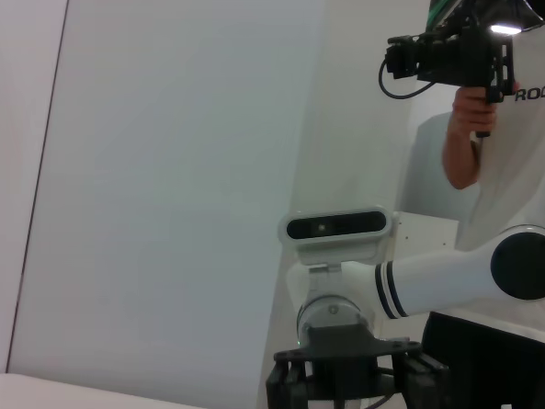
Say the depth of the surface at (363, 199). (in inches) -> Roughly 75.1 inches from the viewpoint.
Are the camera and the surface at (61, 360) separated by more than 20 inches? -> yes
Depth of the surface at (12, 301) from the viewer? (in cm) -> Maybe 84.5 centimetres.
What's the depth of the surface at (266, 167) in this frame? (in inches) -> Maybe 35.9 inches.
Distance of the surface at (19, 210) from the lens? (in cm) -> 83.2 centimetres.
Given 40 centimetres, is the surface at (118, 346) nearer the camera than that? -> no
